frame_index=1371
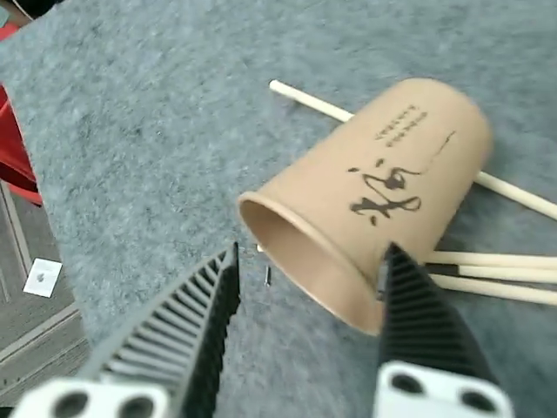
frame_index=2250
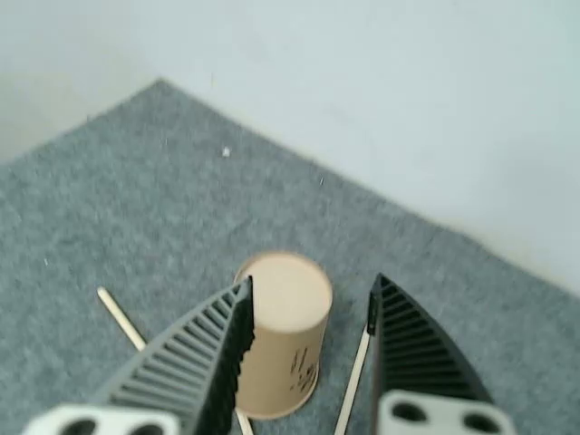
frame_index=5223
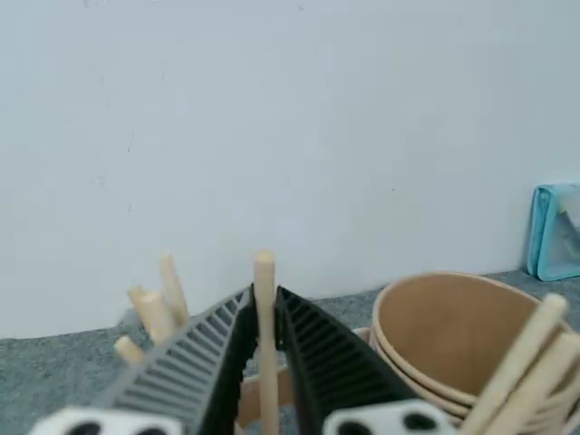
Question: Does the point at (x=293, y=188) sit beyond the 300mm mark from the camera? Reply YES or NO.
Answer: YES.

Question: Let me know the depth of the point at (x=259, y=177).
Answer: It's roughly 398mm from the lens.

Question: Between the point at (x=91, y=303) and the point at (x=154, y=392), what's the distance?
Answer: Around 359mm.

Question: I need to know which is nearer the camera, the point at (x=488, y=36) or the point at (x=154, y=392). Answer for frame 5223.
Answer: Pretty sure it's the point at (x=154, y=392).

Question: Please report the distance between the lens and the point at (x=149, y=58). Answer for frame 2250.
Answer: The depth is 450mm.

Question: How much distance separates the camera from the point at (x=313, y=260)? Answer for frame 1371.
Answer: Approximately 180mm.

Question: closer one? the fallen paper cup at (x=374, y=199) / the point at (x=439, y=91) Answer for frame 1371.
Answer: The fallen paper cup at (x=374, y=199).

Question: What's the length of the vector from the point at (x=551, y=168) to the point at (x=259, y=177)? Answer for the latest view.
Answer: roughly 354mm

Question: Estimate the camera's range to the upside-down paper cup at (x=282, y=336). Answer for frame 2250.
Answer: That's 199mm.

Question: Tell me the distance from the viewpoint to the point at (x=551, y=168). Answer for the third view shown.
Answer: Maybe 489mm.

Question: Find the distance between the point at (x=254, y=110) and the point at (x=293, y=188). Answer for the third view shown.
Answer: Approximately 89mm.

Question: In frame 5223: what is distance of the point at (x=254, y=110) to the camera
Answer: I'd say 366mm.

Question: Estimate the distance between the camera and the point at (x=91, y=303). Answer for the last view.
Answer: The camera is 394mm from the point at (x=91, y=303).

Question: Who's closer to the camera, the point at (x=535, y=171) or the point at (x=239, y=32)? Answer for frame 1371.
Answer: The point at (x=535, y=171) is nearer.

